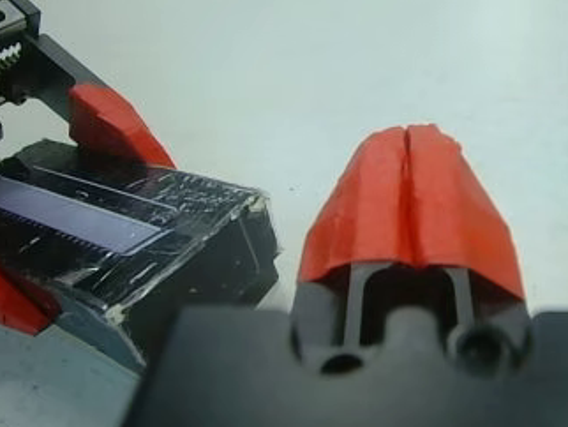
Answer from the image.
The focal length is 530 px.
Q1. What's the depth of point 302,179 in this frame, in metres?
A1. roughly 0.228 m

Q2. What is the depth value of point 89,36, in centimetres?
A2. roughly 42.9 cm

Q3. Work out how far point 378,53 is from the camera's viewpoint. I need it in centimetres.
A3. roughly 30.3 cm

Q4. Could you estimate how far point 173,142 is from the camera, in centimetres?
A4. roughly 27.8 cm

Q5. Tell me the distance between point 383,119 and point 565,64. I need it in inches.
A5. roughly 4.0 in

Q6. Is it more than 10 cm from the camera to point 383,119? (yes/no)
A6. yes

